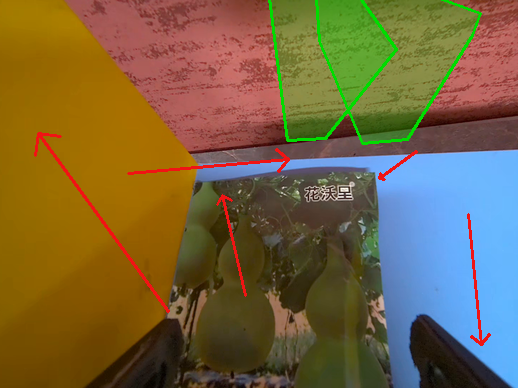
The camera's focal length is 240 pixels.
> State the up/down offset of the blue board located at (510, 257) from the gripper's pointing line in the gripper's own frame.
Up by 0.8 centimetres
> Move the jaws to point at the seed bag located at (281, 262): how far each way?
Left by 0.7 centimetres; up by 0.1 centimetres
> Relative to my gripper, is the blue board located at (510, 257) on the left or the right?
Right
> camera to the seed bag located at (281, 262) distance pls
12.6 centimetres
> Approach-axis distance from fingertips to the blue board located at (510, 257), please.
2.9 centimetres
